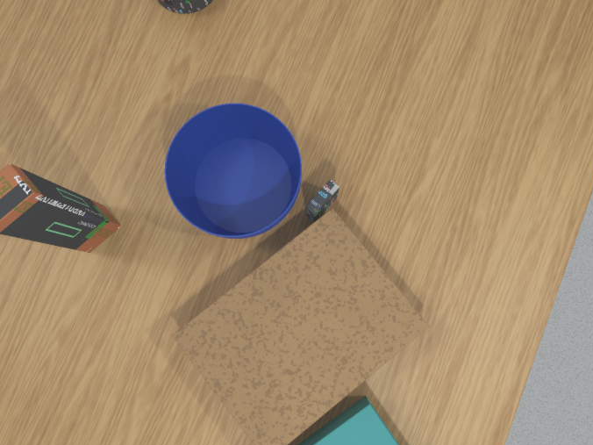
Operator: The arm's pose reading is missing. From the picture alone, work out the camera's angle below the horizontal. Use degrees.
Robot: ~81°
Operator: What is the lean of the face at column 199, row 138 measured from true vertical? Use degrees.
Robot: ~11°
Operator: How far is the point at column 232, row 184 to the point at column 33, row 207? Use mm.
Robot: ~221 millimeters
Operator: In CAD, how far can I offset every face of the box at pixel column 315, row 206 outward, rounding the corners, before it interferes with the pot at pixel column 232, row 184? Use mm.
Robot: ~12 millimeters
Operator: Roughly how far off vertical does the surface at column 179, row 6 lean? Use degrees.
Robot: ~0°
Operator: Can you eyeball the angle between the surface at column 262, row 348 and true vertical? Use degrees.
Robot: ~90°
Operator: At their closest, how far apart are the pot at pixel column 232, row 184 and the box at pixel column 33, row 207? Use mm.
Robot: ~78 millimeters
